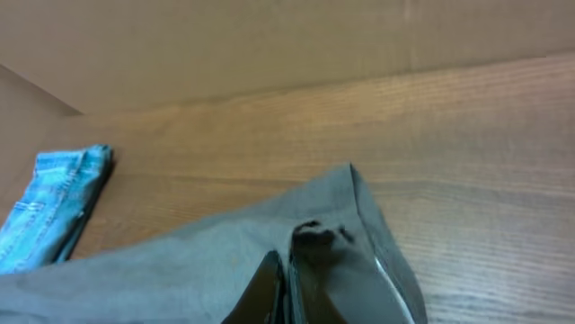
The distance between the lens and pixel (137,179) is 52 cm.
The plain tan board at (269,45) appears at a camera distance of 41 cm.
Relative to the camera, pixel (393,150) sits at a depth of 33 cm.
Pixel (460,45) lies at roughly 34 cm from the camera.
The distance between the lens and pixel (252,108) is 48 cm.
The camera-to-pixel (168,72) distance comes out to 52 cm.
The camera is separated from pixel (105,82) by 60 cm.
